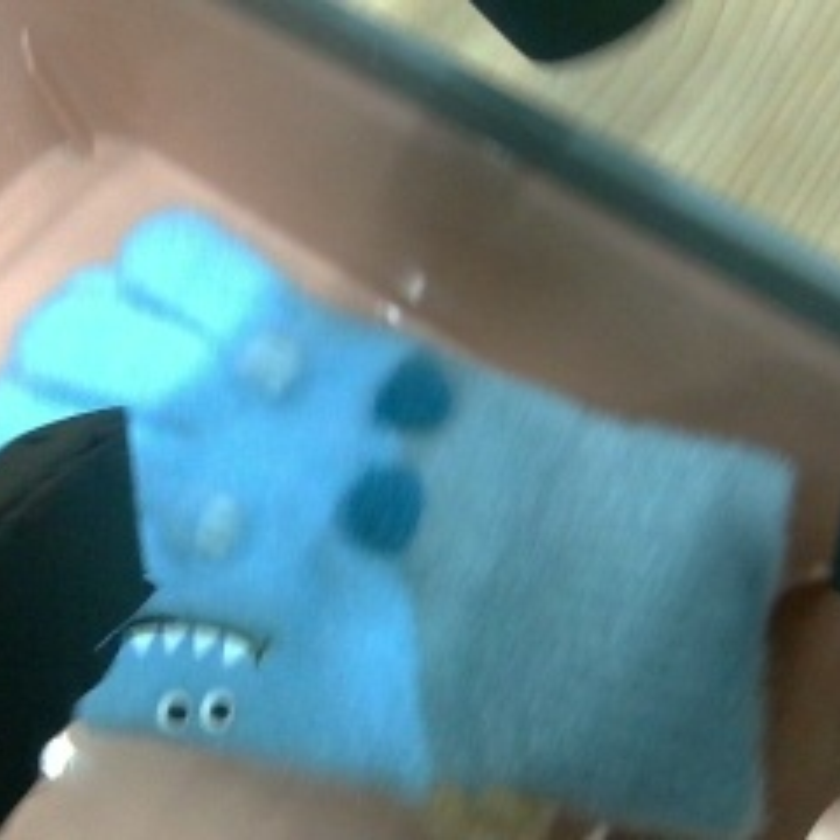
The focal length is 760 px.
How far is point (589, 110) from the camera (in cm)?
22.9
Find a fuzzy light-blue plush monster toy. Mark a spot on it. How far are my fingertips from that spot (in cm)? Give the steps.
Where the fingertips would meet: at (485, 464), depth ≈ 11.2 cm
Fuzzy light-blue plush monster toy: at (460, 561), depth ≈ 11.6 cm
Forward = object depth - fingertip depth = 11.6 - 11.2 = 0.4 cm
Right of the fingertips ≈ -0.3 cm
Down from the fingertips ≈ 1.5 cm
Distance = √(forward² + right² + down²) = √(0.4² + (-0.3)² + 1.5²) = 1.6 cm
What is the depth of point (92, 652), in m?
0.07
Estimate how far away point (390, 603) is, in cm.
11.6
